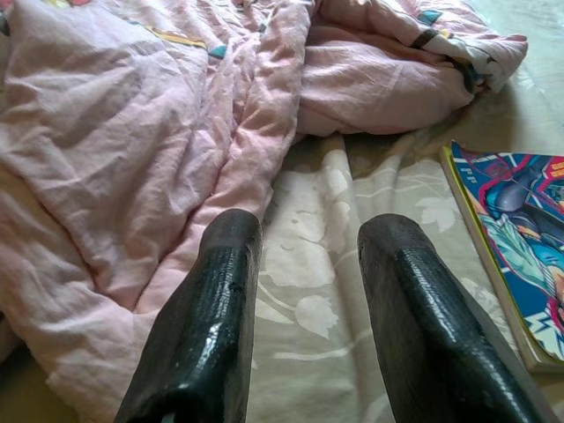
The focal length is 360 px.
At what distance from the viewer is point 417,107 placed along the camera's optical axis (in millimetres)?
346

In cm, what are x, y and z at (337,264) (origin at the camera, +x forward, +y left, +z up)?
(25.7, -3.9, -4.1)

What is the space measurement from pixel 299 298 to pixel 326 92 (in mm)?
184

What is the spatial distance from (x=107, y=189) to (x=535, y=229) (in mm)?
334

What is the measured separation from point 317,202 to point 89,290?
0.175 meters

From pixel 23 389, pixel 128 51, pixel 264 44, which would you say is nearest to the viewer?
pixel 23 389

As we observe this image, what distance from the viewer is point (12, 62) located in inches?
7.86

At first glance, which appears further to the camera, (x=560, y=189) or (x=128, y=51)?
(x=560, y=189)

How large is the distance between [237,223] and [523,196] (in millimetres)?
333

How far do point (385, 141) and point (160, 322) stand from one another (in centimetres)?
33.0

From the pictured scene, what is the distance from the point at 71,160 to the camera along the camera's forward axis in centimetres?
19.0

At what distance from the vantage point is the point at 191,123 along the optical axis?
0.822 ft

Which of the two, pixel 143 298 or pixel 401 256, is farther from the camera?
pixel 143 298

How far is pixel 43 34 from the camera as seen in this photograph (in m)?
0.204

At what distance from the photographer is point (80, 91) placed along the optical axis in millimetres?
202

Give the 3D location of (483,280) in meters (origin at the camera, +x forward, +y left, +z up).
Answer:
(0.272, -0.154, -0.056)

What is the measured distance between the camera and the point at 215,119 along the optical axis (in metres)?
0.271

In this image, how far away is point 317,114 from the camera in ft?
1.035

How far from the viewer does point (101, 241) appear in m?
0.198

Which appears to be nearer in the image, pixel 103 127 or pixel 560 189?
pixel 103 127

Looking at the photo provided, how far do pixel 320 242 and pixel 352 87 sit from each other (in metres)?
0.151

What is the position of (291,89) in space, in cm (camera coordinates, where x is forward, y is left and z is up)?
(29.5, -0.6, 9.9)

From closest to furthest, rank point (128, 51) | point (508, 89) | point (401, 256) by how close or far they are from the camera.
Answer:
point (401, 256)
point (128, 51)
point (508, 89)
